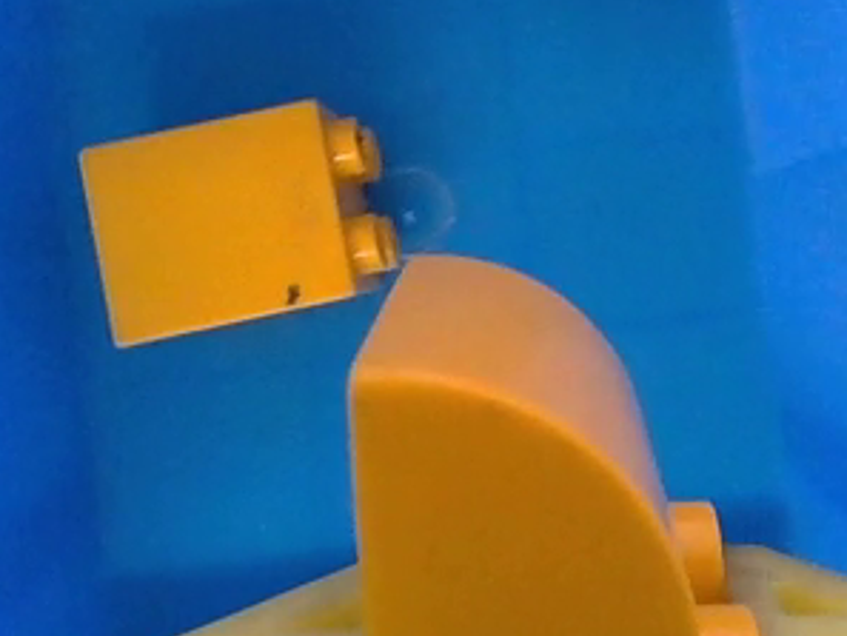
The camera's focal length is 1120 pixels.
How wide must the gripper open to fit around the square yellow-orange brick @ x=229, y=218? I need it in cm. Number only. 4
How far is the curved yellow-orange plastic brick @ x=497, y=546 from me, looking through this camera? I need it in cm. Number only. 6
